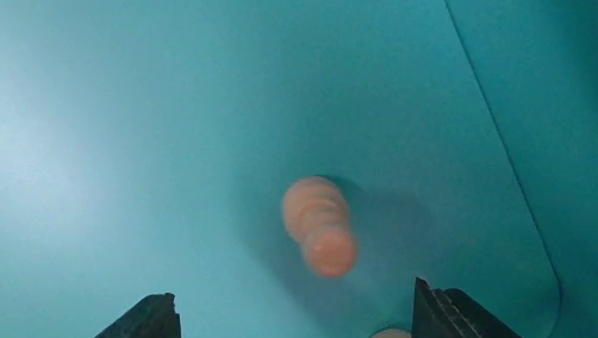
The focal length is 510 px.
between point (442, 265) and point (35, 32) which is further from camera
That's point (442, 265).
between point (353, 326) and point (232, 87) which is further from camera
That's point (353, 326).
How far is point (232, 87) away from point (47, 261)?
Around 2.4 inches.
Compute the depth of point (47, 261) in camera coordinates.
Estimated at 4.9 inches.
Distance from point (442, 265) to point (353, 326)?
About 1.1 inches, straight-line.
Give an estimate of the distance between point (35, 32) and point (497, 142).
I get 4.3 inches.
